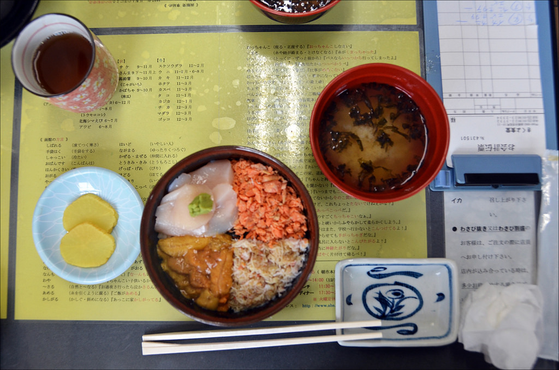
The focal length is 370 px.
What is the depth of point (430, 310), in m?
0.343
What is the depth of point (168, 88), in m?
0.360
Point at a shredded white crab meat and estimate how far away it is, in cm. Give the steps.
Position in the image: (264, 270)
Edges: (229, 301), (305, 239)
Apparent size = sqrt((305 - 229)^2 + (301 - 239)^2) = 98 px
True size: about 7.8 cm
Distance = focal length * true size / apparent size = 370 * 7.8 / 98 = 29.4 cm
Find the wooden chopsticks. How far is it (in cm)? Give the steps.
Position in the image: (238, 345)
Edges: (141, 345), (379, 324)
Apparent size = sqrt((379 - 141)^2 + (345 - 324)^2) = 239 px
True size: about 20.4 cm
Distance = focal length * true size / apparent size = 370 * 20.4 / 239 = 31.6 cm
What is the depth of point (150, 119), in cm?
35.9
